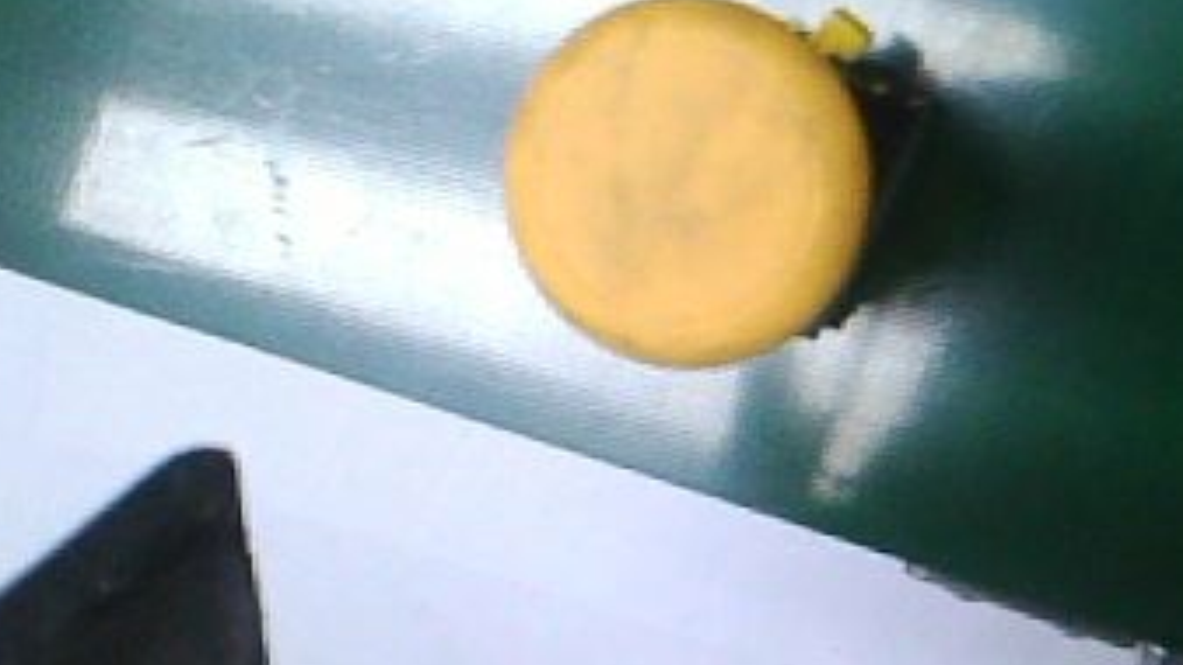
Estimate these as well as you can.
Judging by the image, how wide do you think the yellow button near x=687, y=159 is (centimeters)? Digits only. 3.4
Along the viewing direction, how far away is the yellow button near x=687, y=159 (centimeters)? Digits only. 15.6
